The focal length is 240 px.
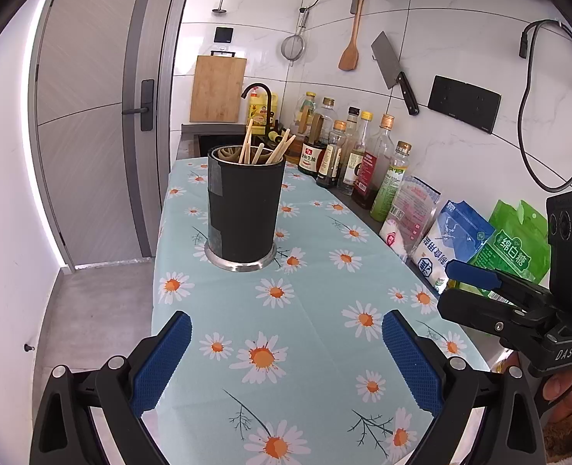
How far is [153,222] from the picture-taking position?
136.3 cm

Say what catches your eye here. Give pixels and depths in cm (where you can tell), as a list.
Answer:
- black faucet (269, 104): 104.9 cm
- cleaver (392, 70): 48.8 cm
- grey door (91, 116)
- daisy-print tablecloth (309, 335): 27.9 cm
- black cylindrical utensil holder (245, 213): 31.2 cm

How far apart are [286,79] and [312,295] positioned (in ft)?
4.04

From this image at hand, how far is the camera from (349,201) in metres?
0.65

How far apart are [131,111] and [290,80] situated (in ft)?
2.78

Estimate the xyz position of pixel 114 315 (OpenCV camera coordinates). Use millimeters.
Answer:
(-1022, 474, 1087)

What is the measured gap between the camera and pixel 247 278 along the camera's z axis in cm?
34.6

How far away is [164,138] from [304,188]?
916 millimetres

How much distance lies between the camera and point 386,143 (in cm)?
54.0

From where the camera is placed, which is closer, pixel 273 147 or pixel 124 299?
pixel 273 147

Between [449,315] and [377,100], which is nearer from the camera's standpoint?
[449,315]

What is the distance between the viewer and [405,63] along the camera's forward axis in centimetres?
45.4

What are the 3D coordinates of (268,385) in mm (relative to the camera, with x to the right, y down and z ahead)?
(-19, 161, 216)

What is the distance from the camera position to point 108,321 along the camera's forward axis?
1042mm

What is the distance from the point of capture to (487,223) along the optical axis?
0.31 meters

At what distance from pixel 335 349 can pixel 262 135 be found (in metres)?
1.14

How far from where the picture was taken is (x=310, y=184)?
69.0cm

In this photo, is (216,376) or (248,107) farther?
(248,107)
